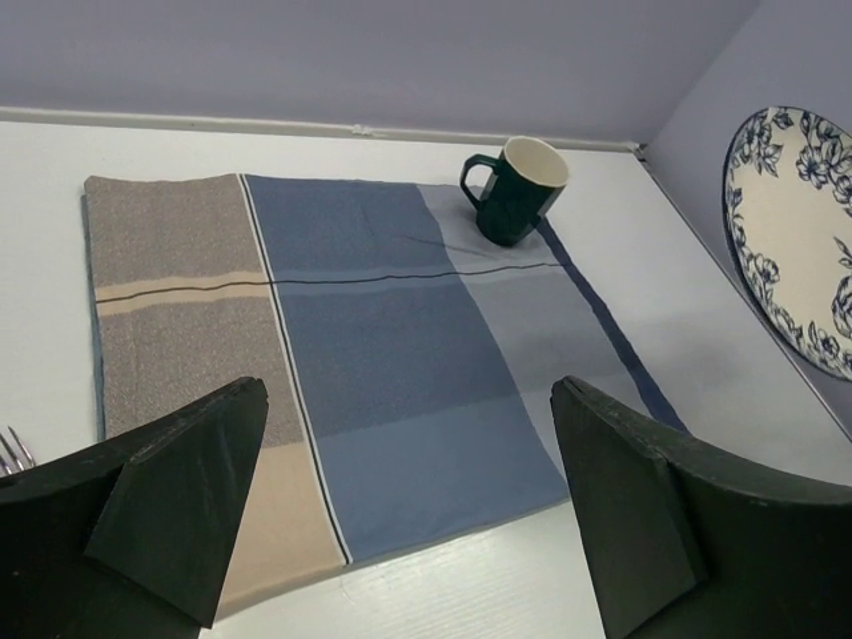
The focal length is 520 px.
Range to the mug?
Answer:
Approx. 55.1cm
Roughly how far is the mug at [527, 179] from the placemat at [409, 342] in the actual scene?
Answer:
Approx. 21.6cm
Not the length, the width: how wide is the mug?
Answer:
Approx. 11.3cm
Give me the range from the camera to the blue-flowered white plate.
Answer:
Approx. 41.5cm
